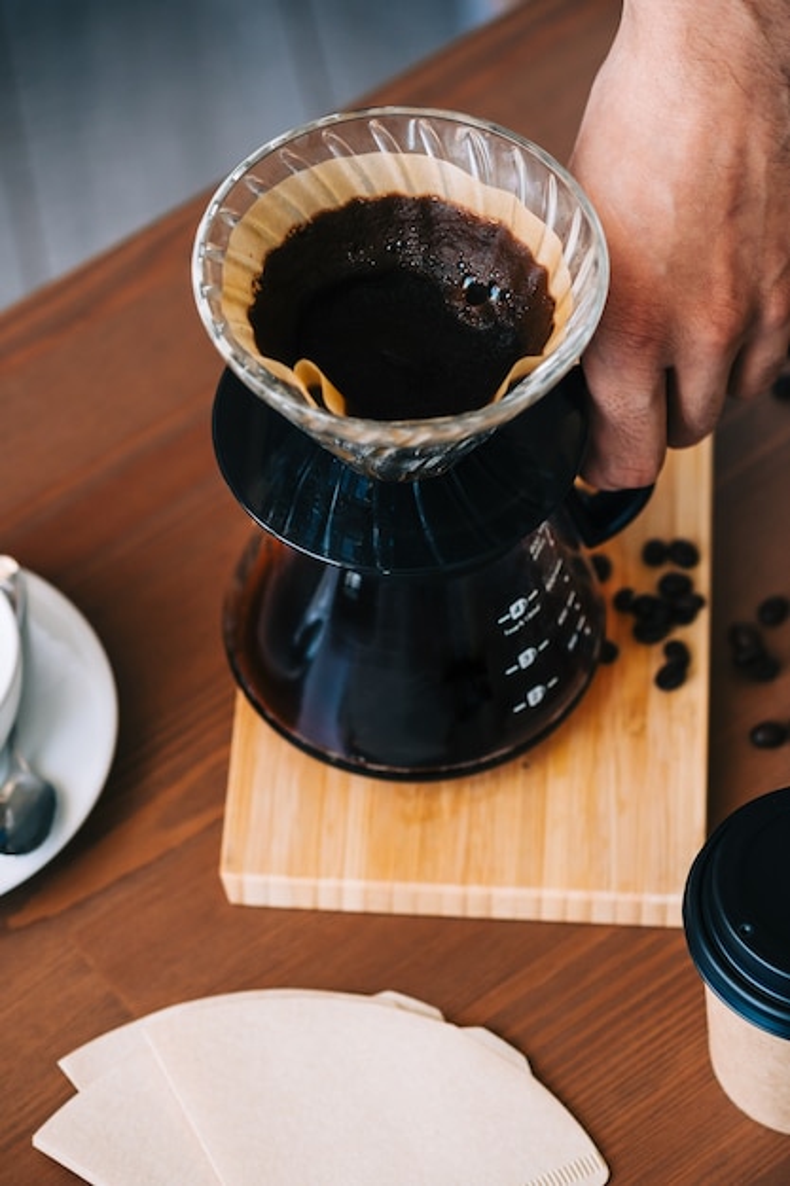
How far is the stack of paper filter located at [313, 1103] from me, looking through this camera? ~78.8 cm
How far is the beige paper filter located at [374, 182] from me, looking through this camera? ~73.3 cm
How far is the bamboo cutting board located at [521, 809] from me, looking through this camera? ~83.5 cm
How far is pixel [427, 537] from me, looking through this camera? ~73.7 cm
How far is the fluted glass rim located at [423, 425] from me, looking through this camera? ~67.0 cm
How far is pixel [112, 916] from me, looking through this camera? ~83.3 cm
